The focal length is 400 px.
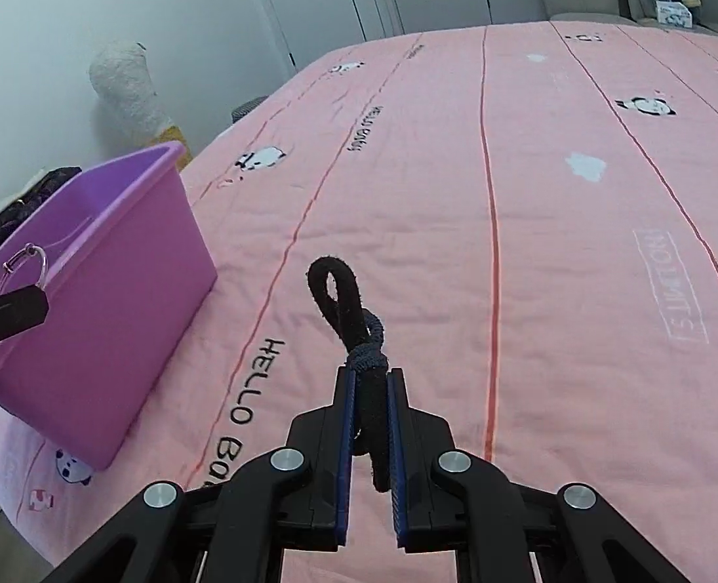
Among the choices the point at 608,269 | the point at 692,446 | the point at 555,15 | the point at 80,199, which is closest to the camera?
the point at 692,446

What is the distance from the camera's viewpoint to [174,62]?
197.2 cm

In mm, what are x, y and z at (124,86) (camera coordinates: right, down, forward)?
(-1013, -876, 1356)

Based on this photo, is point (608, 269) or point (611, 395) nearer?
point (611, 395)

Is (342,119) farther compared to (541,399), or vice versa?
(342,119)

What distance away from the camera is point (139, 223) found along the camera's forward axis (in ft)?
1.171

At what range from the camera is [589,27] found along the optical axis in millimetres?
1012

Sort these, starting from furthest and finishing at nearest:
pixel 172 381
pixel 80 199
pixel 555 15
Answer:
pixel 555 15
pixel 80 199
pixel 172 381

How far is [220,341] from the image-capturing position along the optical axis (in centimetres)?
42.3

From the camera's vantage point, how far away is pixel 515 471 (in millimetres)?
246

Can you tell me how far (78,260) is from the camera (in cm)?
27.5

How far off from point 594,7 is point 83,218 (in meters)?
2.116

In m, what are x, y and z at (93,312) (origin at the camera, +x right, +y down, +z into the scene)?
(-0.241, 0.019, 0.308)

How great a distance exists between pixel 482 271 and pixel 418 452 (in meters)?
0.331

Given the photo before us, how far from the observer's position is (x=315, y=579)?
0.224m

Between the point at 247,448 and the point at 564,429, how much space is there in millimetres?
256

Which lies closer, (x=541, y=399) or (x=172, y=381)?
(x=541, y=399)

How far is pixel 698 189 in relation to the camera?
1.237 ft

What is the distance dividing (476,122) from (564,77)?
0.316 m

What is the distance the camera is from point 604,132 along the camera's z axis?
1.708ft

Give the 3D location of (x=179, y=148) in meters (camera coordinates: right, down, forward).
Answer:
(-0.198, -0.156, 0.392)

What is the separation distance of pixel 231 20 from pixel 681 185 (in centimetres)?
296.7

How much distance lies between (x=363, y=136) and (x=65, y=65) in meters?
1.753
